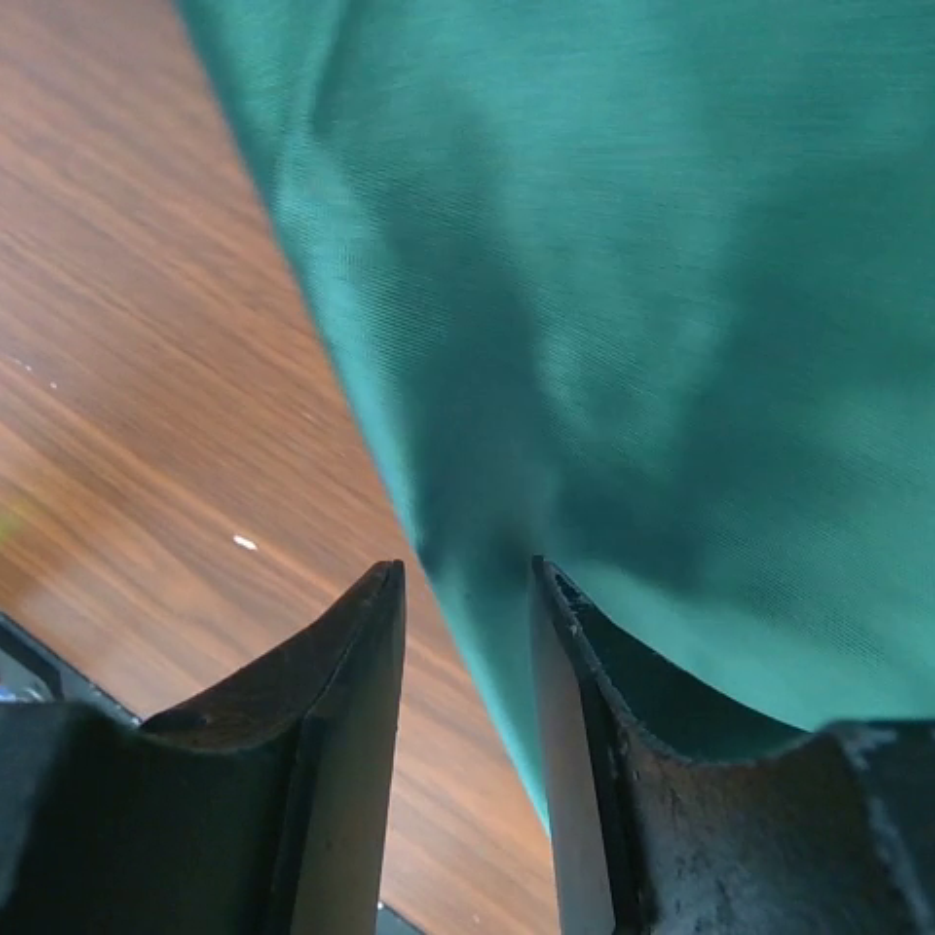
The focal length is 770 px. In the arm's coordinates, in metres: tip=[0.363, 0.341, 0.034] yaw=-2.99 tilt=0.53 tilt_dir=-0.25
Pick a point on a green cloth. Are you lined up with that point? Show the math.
Green cloth: at (692, 293)
Going straight down, the gripper lands at: (493, 533)
Offset right in the image ≈ 0.030 m
Offset up in the image ≈ 0.060 m
Image right, in the arm's axes = (cos(yaw), sin(yaw)) = (cos(-2.99), sin(-2.99)) = (-0.989, -0.151)
Image up, in the arm's axes = (-sin(yaw), cos(yaw)) = (0.151, -0.989)
Move = offset right · image right + offset up · image up = 0.030 · (-0.989, -0.151) + 0.060 · (0.151, -0.989) = (-0.021, -0.064) m
Target = tip + move = (0.363, 0.341) + (-0.021, -0.064) = (0.342, 0.277) m
Length of the move = √((-0.021)² + (-0.064)²) = 0.067 m
Lined up (within 0.02 m)? 0.067 ≥ 0.02, so no
